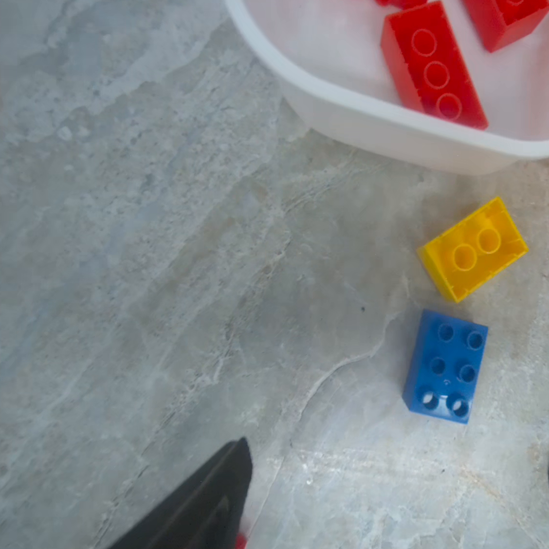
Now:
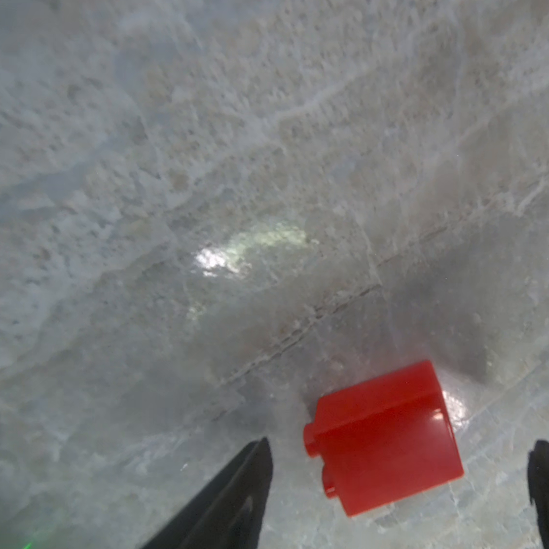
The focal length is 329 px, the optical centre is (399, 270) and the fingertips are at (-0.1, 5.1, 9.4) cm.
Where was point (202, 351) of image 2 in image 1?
out of view
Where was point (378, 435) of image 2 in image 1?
out of view
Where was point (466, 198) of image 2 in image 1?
[179, 391]
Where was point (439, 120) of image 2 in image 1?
[143, 362]
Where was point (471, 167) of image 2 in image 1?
[173, 374]
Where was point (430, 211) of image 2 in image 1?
[160, 408]
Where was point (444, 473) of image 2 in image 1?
out of view
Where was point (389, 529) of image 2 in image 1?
out of view
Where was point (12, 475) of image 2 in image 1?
out of view
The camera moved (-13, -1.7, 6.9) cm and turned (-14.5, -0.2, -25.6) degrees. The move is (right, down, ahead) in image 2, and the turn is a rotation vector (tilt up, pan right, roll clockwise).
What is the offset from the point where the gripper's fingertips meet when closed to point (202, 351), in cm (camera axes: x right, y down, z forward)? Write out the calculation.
Same point in image 1: out of view, so can't triangulate
Depth by eye: about 9.6 cm
Right of the camera: about -5.8 cm
Down from the camera: about 2.2 cm
Offset = (right, down, depth) - fingertips = (-5.8, 2.2, 9.6) - (-0.1, 5.1, 9.4) = (-5.7, -2.9, 0.2) cm
Between the fingers? no
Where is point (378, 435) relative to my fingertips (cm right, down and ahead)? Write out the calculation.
Same point in image 1: out of view, so can't triangulate
Depth by eye: about 9.4 cm
Right of the camera: about -0.6 cm
Down from the camera: about 4.4 cm
Offset = (right, down, depth) - fingertips = (-0.6, 4.4, 9.4) - (-0.1, 5.1, 9.4) = (-0.5, -0.7, 0.0) cm
Between the fingers? yes
